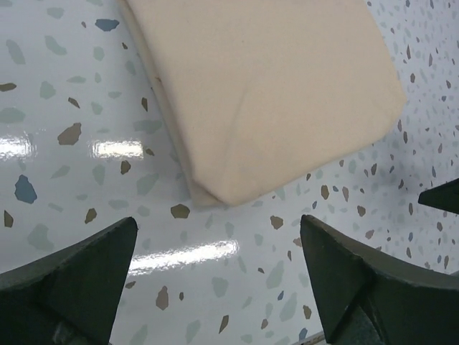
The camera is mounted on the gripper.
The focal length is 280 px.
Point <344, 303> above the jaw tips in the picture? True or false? False.
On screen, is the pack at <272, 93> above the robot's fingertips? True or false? True.
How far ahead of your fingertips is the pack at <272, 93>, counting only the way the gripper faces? 145mm.
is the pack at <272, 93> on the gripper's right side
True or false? True.
